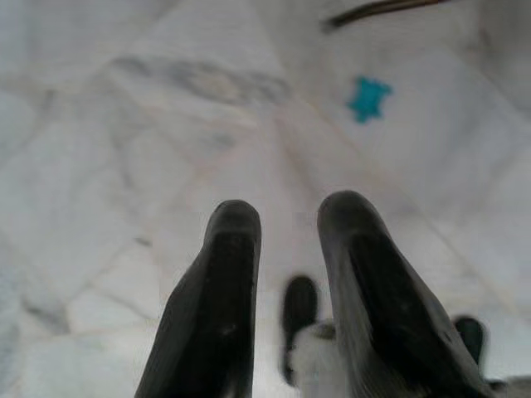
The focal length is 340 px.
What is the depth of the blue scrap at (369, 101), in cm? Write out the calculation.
Actual span ≈ 6.5 cm
Edges: (353, 94), (382, 107)
Span in the image = sqrt((382 - 353)^2 + (107 - 94)^2) = 32 px
Depth = focal length * actual span / span in the image = 340 * 6.5 / 32 = 69.1 cm
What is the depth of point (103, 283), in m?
0.66
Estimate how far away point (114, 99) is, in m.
0.77
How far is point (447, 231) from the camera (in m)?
0.64
